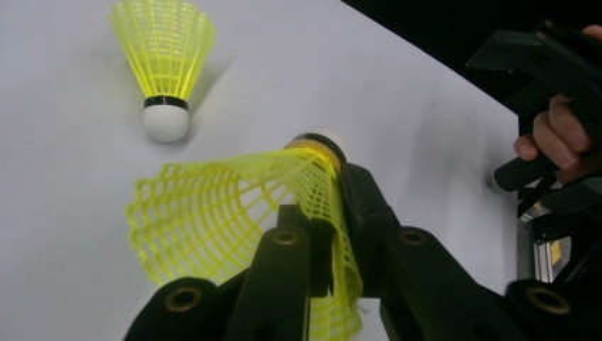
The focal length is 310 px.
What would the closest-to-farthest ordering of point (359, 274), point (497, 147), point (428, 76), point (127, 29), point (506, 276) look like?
point (359, 274)
point (127, 29)
point (506, 276)
point (497, 147)
point (428, 76)

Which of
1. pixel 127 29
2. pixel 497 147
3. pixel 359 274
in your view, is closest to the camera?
pixel 359 274

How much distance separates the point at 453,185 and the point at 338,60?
0.16 metres

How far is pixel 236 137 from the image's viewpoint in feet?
0.71

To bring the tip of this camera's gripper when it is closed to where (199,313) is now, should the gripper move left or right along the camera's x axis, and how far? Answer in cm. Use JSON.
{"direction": "left", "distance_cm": 2.8}

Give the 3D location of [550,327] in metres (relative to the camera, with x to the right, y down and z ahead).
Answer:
(0.041, 0.026, 0.051)

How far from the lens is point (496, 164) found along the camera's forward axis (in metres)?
0.30

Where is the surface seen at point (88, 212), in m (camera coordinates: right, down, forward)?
(-0.113, 0.023, 0.162)

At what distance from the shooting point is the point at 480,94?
36.0cm

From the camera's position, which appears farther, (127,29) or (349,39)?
(349,39)

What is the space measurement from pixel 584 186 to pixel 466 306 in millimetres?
133

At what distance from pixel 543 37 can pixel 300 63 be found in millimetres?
177

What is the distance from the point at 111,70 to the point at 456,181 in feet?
0.94

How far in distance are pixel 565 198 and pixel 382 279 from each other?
0.419 ft

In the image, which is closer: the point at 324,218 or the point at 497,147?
the point at 324,218

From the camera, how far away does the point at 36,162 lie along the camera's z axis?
0.17m

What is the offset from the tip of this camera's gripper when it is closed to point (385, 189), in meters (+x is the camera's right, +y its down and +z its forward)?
(0.055, 0.009, 0.127)

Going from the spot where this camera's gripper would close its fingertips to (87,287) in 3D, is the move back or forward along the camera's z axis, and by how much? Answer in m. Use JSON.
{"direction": "forward", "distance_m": 0.033}

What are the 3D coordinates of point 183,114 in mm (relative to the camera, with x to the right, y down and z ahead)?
(-71, -34, 188)

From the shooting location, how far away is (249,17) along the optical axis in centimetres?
28.9

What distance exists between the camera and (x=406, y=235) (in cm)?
7.1

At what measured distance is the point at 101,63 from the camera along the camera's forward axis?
0.694 feet

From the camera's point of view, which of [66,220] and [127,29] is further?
[127,29]

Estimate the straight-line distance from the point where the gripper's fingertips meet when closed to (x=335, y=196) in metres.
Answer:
0.02

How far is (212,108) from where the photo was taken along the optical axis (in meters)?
0.22

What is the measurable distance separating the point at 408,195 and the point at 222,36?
8.10 inches

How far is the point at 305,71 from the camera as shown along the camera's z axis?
27.8 cm
